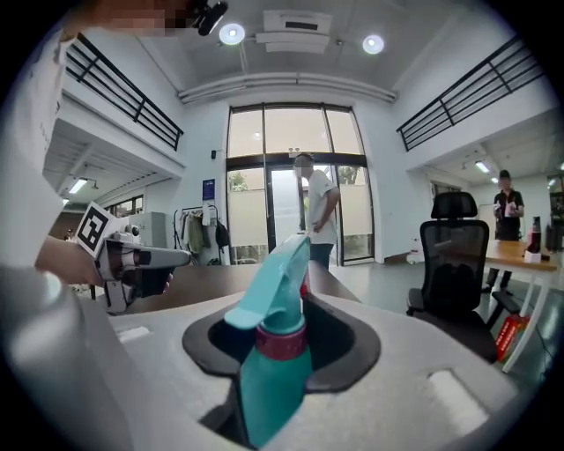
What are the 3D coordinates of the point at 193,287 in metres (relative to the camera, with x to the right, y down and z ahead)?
(-0.479, 0.314, 0.593)

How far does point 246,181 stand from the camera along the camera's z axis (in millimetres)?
2842

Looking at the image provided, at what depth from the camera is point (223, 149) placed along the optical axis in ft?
8.35

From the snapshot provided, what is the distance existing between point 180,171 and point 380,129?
5.00 m

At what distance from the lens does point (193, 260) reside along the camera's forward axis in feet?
7.29

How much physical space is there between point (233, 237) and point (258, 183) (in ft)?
4.34

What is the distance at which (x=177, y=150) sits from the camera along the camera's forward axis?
241.9cm

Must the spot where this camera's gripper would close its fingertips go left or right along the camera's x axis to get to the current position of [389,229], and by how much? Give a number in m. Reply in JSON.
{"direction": "right", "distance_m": 2.456}

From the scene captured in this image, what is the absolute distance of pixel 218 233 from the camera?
7.281 ft

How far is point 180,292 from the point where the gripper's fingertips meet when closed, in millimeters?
704

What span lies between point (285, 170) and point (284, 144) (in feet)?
2.21

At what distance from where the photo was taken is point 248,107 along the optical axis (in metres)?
2.75

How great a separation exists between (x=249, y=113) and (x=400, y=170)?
4147 mm

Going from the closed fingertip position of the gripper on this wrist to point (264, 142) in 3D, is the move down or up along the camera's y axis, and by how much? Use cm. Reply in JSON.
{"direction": "up", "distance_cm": 205.8}

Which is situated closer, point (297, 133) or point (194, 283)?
point (194, 283)

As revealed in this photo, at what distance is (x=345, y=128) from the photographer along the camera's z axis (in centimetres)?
290.9

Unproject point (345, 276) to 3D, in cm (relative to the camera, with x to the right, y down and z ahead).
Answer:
(117.9, 93.4, 238.7)

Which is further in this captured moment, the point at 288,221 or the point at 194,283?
the point at 288,221

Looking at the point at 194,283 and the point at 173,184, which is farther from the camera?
the point at 173,184

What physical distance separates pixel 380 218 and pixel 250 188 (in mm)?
3014

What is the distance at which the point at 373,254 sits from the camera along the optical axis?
2939 mm

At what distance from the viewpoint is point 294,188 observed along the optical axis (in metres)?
2.88

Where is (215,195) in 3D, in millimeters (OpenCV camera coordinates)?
(-1397, -672, 2504)

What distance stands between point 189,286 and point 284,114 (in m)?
3.94

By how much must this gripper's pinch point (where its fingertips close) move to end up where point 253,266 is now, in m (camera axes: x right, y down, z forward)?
(-0.220, 0.230, 0.846)
